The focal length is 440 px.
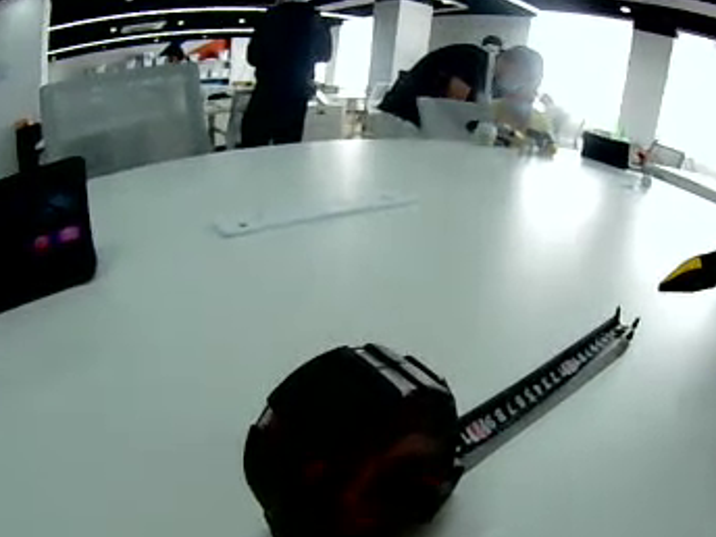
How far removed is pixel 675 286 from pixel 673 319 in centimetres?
15.0

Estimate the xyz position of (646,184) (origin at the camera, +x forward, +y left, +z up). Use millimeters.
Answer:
(1301, -990, 349)

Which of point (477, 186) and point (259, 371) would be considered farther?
point (477, 186)

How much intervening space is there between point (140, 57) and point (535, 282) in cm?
703.4

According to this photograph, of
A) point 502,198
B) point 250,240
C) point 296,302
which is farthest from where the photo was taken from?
point 502,198

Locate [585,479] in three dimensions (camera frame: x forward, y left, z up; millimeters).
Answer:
(201, -127, -116)

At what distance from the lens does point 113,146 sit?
0.972m

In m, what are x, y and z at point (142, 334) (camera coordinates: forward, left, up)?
(0.327, 0.178, -0.045)

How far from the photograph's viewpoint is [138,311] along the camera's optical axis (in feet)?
1.177

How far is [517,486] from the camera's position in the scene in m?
0.201

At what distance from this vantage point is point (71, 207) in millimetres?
403

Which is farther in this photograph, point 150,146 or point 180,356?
point 150,146

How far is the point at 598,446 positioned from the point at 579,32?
6565 mm

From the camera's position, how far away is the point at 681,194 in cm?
135.5

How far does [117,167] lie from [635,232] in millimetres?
1175

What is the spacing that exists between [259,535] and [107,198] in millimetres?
751

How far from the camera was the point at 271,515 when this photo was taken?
145 mm

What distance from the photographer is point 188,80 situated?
1.081m

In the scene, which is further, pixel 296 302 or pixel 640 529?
pixel 296 302

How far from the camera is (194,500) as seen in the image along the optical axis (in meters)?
0.190

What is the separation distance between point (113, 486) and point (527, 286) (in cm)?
40.6

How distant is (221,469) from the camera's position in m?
0.211

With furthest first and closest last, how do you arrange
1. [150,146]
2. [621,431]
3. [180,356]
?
[150,146], [180,356], [621,431]
